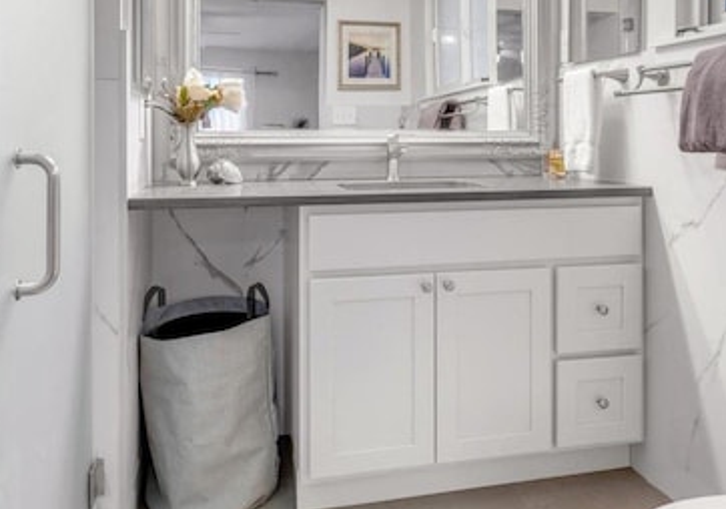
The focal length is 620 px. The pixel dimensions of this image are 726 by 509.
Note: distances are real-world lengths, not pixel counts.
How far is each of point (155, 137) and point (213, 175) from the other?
0.26 metres

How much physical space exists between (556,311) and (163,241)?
49.0 inches

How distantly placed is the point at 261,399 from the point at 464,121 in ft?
3.94

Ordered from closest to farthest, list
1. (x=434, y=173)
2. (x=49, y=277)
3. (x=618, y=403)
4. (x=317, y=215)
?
(x=49, y=277), (x=317, y=215), (x=618, y=403), (x=434, y=173)

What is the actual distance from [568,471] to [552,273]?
63cm

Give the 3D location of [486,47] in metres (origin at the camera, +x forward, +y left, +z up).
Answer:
(2.21, -0.46, 0.77)

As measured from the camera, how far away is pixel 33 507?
105 cm

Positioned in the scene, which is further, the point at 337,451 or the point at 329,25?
the point at 329,25

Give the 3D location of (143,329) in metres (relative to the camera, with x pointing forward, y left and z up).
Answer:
(1.83, 0.64, -0.21)

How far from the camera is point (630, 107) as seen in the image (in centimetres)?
192

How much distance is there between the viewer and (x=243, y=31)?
6.54ft

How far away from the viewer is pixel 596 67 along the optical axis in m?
2.04

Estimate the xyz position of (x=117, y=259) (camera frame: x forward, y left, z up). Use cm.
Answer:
(145, 58, -1)

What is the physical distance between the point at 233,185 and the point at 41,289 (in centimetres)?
98

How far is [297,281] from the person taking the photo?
1.66m

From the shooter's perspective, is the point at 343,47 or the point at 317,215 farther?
the point at 343,47

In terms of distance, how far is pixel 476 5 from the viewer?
2180 mm

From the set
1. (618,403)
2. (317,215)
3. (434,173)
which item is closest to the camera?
(317,215)

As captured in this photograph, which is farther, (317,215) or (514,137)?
(514,137)

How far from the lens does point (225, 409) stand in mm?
1712

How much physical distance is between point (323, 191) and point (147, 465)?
1020 millimetres

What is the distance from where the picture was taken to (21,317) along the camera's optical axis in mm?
960

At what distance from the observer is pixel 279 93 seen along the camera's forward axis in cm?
206
